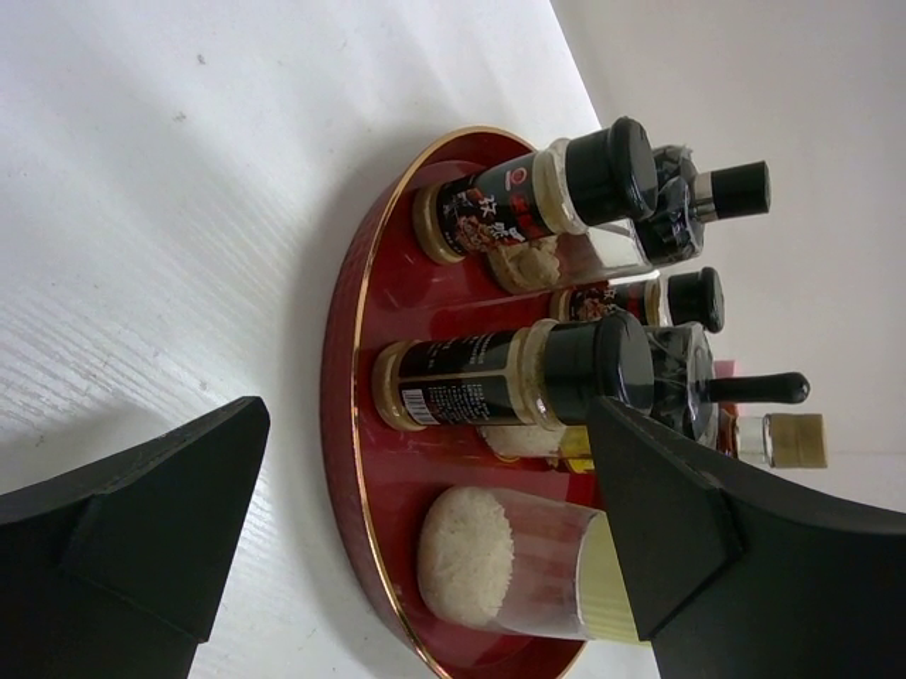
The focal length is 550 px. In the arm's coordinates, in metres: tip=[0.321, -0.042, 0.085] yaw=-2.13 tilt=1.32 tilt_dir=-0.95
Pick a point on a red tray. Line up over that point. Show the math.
Red tray: pixel (340, 382)
Spot straight below the gripper: (256, 422)
Offset right in the image ≈ 0.022 m
Offset up in the image ≈ 0.015 m
Image right, in the arm's axes = (cos(yaw), sin(yaw)) = (cos(-2.13), sin(-2.13)) = (-0.531, -0.848)
Image up, in the arm's axes = (-sin(yaw), cos(yaw)) = (0.848, -0.531)
Move = offset right × image right + offset up × image up = 0.022 × (-0.531, -0.848) + 0.015 × (0.848, -0.531) = (0.001, -0.027) m
New position = tip + move = (0.321, -0.042) + (0.001, -0.027) = (0.322, -0.069) m
Length of the move = √(0.001² + (-0.027)²) = 0.027 m
Lined up already (within 0.02 m)? 0.027 ≥ 0.02, so no
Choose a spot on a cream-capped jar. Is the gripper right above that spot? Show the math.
Cream-capped jar: pixel (524, 567)
Spot straight below the gripper: (256, 422)
Offset right in the image ≈ 0.094 m
Offset up in the image ≈ -0.054 m
Image right, in the arm's axes = (cos(yaw), sin(yaw)) = (cos(-2.13), sin(-2.13)) = (-0.531, -0.848)
Image up, in the arm's axes = (-sin(yaw), cos(yaw)) = (0.848, -0.531)
Move = offset right × image right + offset up × image up = 0.094 × (-0.531, -0.848) + (-0.054) × (0.848, -0.531) = (-0.096, -0.051) m
New position = tip + move = (0.321, -0.042) + (-0.096, -0.051) = (0.225, -0.093) m
Length of the move = √((-0.096)² + (-0.051)²) = 0.109 m
Lined up (within 0.02 m)? 0.109 ≥ 0.02, so no
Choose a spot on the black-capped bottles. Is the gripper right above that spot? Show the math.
Black-capped bottles: pixel (524, 369)
Spot straight below the gripper: (256, 422)
Offset right in the image ≈ 0.051 m
Offset up in the image ≈ 0.018 m
Image right, in the arm's axes = (cos(yaw), sin(yaw)) = (cos(-2.13), sin(-2.13)) = (-0.531, -0.848)
Image up, in the arm's axes = (-sin(yaw), cos(yaw)) = (0.848, -0.531)
Move = offset right × image right + offset up × image up = 0.051 × (-0.531, -0.848) + 0.018 × (0.848, -0.531) = (-0.012, -0.053) m
New position = tip + move = (0.321, -0.042) + (-0.012, -0.053) = (0.309, -0.095) m
Length of the move = √((-0.012)² + (-0.053)²) = 0.054 m
Lined up (within 0.02 m)? 0.054 ≥ 0.02, so no
